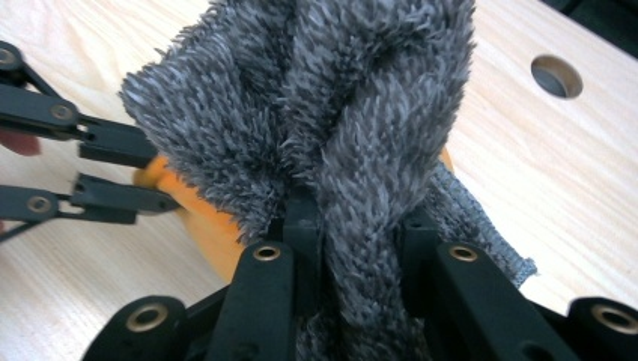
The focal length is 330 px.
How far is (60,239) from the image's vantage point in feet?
0.610

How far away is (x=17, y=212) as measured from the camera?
117 millimetres

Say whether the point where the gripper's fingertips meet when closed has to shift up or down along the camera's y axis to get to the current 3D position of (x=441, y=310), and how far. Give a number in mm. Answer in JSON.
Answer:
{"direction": "down", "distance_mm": 22}

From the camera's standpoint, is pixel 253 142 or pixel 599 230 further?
pixel 599 230

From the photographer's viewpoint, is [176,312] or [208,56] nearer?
[176,312]

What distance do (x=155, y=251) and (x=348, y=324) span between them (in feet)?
0.490

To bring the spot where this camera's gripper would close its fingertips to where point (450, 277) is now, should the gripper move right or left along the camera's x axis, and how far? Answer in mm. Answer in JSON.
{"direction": "right", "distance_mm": 18}

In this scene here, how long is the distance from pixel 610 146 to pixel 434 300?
0.982 ft

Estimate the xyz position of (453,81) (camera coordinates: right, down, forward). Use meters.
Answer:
(0.031, -0.023, 0.076)

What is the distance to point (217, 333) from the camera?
5.1cm

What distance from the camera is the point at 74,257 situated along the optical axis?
18.3cm

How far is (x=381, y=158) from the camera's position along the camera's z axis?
0.079m

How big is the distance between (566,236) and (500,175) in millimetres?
62

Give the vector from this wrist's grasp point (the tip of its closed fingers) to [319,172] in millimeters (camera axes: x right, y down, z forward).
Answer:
(-8, -9, -22)

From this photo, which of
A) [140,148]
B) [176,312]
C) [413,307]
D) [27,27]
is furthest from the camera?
[27,27]

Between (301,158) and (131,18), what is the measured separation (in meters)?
0.248

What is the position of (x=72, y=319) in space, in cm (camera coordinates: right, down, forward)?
(-13.0, 7.4, 17.2)

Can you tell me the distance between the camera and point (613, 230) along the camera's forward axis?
0.790 feet

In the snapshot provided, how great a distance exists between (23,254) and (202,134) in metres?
0.172

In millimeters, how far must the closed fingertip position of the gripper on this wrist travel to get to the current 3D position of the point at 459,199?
41

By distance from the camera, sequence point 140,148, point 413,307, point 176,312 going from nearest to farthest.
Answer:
point 176,312 < point 413,307 < point 140,148

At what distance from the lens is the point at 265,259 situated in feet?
0.235

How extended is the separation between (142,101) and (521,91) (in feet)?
1.002

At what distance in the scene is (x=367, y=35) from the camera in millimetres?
74

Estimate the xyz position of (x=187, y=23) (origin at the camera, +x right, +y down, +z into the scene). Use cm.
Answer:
(-10.5, -12.6, 26.1)

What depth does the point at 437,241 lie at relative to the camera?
8.0 centimetres
